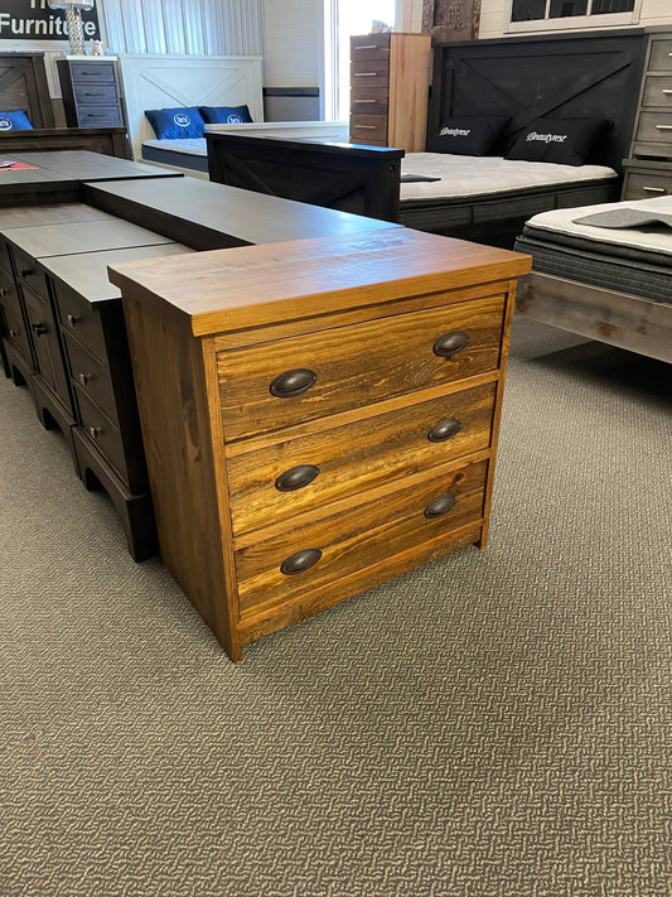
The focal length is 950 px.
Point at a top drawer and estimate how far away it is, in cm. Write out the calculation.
Location: (356, 366)
Edge pixels: (222, 399), (499, 328)
Apparent span = √((499 − 222)² + (399 − 328)²) = 286 px
Actual span ≈ 68.7 cm
Distance = focal length × actual span ÷ apparent span = 950 × 68.7 ÷ 286 = 228.2 cm
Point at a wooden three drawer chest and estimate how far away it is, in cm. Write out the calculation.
Location: (318, 414)
Edge pixels: (182, 584), (454, 240)
Apparent span = √((454 − 182)² + (584 − 240)²) = 439 px
Actual span ≈ 108.2 cm
Distance = focal length × actual span ÷ apparent span = 950 × 108.2 ÷ 439 = 234.1 cm
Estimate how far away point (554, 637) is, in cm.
249.7
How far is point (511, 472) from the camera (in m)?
3.10
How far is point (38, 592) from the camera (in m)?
2.63
